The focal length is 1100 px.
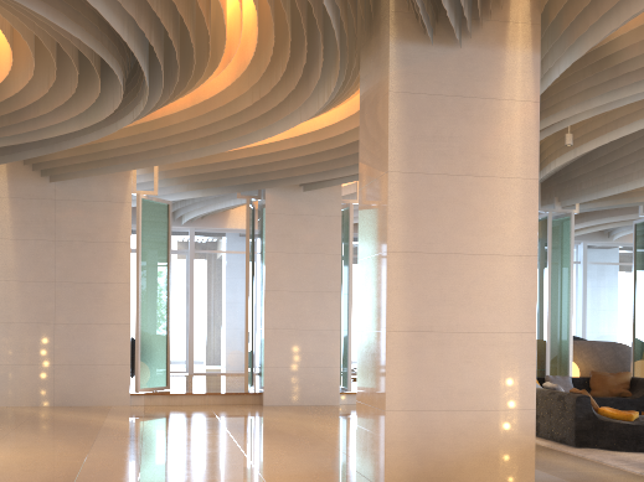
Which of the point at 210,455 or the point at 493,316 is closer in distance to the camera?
the point at 493,316

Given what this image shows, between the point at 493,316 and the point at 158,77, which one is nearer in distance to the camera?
the point at 493,316

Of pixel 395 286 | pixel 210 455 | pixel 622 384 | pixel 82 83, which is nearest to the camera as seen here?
pixel 395 286

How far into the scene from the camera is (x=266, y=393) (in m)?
17.9

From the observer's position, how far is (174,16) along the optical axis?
9821mm

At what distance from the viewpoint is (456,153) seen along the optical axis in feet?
28.8

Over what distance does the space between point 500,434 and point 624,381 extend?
25.5ft

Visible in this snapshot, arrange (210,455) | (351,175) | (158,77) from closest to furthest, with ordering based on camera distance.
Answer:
1. (210,455)
2. (158,77)
3. (351,175)

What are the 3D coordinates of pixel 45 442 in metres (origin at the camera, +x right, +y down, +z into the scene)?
(-2.96, 2.19, 12.13)

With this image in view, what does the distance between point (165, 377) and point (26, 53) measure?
25.4ft

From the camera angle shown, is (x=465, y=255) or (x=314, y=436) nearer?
(x=465, y=255)

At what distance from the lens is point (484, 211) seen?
8776 mm

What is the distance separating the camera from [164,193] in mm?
19861

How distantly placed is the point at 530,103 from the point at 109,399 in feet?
35.8

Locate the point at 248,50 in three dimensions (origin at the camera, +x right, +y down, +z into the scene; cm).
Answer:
(-71, -190, 1145)

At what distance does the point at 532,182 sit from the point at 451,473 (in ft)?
8.01

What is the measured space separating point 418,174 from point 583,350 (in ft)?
46.9

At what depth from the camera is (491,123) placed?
8.84 meters

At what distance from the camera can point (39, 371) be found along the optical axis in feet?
58.3

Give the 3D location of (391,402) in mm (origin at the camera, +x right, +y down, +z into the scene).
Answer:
(538, 1259, 8547)

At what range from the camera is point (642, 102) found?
11.6 meters

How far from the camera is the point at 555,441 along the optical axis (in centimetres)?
1209

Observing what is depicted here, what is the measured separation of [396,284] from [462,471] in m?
1.58
